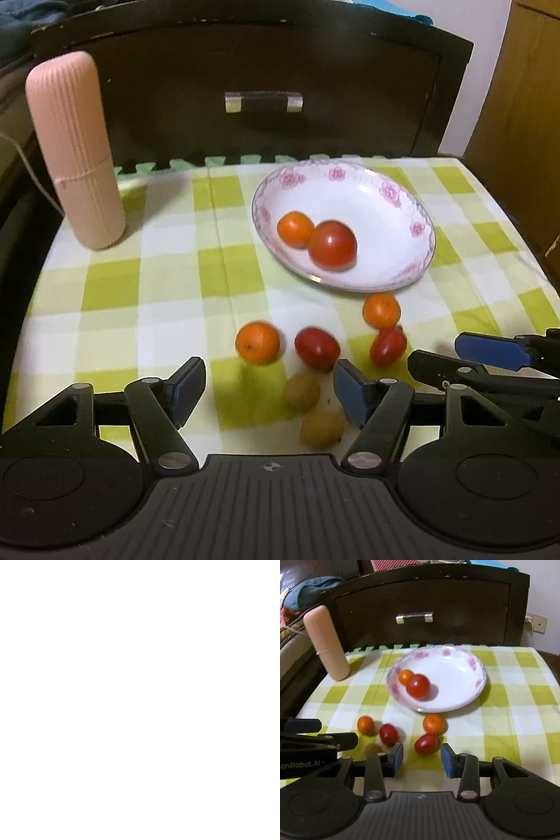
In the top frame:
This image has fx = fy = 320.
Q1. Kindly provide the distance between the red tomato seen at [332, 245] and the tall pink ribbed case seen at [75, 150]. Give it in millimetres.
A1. I'd say 225 millimetres.

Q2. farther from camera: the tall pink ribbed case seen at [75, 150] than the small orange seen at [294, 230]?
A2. no

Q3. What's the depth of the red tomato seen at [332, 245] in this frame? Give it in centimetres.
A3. 27 centimetres, roughly.

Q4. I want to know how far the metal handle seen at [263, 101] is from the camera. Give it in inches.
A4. Its depth is about 13 inches.

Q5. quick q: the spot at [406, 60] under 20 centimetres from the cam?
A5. no

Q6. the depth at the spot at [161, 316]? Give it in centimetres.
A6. Maybe 25 centimetres.

